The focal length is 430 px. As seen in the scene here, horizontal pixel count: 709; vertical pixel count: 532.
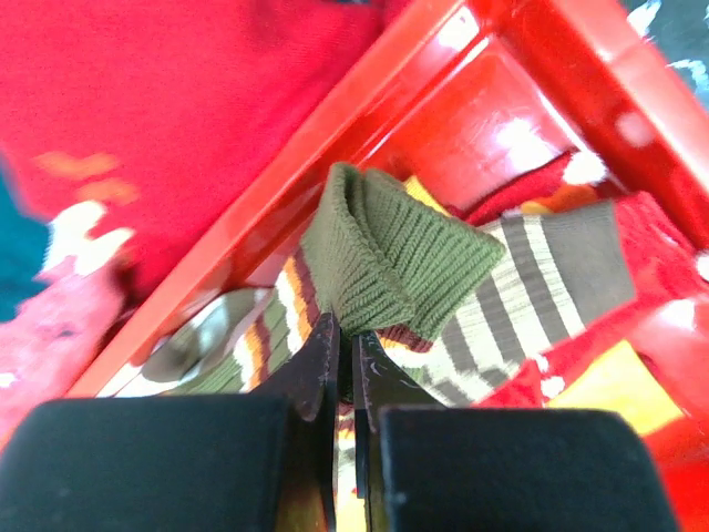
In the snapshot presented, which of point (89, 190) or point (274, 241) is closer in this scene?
point (89, 190)

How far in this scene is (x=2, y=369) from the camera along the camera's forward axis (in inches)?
9.97

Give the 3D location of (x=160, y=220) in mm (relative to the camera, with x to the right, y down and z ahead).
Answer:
(-86, -22, 188)

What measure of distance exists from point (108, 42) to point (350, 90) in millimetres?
81

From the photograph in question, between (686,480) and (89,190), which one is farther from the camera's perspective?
(89,190)

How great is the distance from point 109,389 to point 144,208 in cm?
13.4

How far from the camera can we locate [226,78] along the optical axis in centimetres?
15.2

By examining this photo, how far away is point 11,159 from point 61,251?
2.10 inches

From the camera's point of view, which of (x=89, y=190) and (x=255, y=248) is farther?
(x=255, y=248)

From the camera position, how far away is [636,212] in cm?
18.3

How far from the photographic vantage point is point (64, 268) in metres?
0.205

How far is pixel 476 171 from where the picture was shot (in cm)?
22.4

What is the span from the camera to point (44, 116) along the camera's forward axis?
0.477 feet

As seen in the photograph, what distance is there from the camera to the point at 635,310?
0.218m

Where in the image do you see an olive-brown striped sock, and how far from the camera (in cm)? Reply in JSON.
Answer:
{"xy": [399, 255], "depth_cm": 14.0}

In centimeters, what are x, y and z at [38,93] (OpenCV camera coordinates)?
(-10.5, -5.8, 14.1)

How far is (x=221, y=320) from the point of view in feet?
0.900

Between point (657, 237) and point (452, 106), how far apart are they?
0.366 ft
